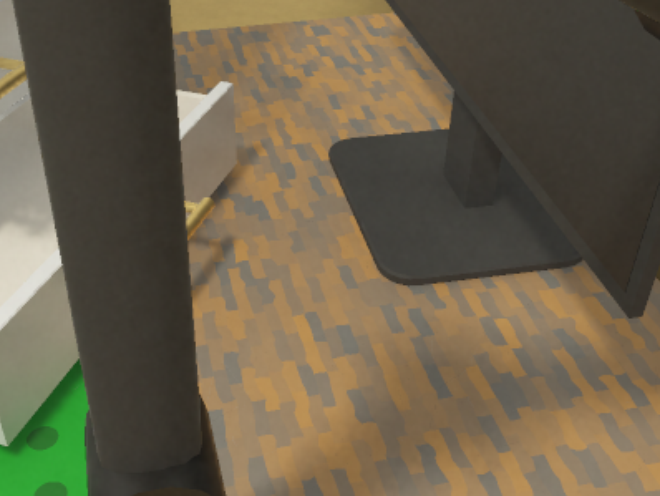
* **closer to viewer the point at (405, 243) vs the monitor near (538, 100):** monitor near (538, 100)
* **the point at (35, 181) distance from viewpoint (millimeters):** 743
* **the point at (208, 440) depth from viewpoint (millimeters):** 362
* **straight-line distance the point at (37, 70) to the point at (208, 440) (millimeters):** 184
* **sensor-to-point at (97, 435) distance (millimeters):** 329
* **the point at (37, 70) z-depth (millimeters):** 237
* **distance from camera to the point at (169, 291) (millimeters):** 287
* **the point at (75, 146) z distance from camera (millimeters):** 246
